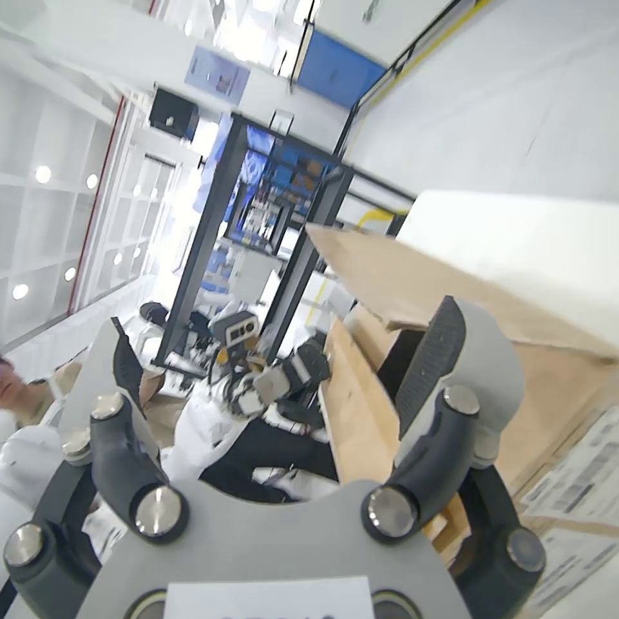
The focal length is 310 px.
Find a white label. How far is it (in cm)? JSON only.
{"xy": [320, 601], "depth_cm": 4.6}
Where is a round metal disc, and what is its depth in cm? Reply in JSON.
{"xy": [25, 542], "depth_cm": 5.9}
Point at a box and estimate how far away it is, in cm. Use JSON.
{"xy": [600, 442], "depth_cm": 15.0}
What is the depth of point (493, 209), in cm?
46.1
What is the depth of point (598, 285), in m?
0.280
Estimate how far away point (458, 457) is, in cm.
6.3
